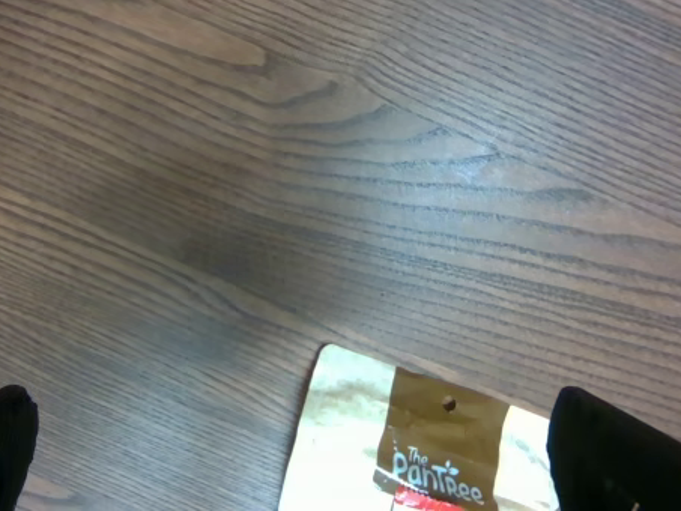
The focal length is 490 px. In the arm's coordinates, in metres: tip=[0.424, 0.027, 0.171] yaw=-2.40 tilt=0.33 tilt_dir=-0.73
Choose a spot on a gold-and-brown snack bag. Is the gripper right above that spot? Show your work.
Gold-and-brown snack bag: at (433, 444)
Where the gripper would land: (295, 264)
Gap right in the image: about 0.076 m
Gap up in the image: about -0.096 m
Image right, in the arm's axes = (cos(yaw), sin(yaw)) = (cos(-2.40), sin(-2.40)) = (-0.737, -0.675)
Image up, in the arm's axes = (-sin(yaw), cos(yaw)) = (0.675, -0.737)
Move = gap right * image right + gap up * image up = 0.076 * (-0.737, -0.675) + (-0.096) * (0.675, -0.737) = (-0.121, 0.019) m
New position = tip + move = (0.424, 0.027) + (-0.121, 0.019) = (0.303, 0.046) m
Length of the move = sqrt((-0.121)^2 + 0.019^2) = 0.122 m
Lined up (within 0.02 m)? 0.122 >= 0.02, so no
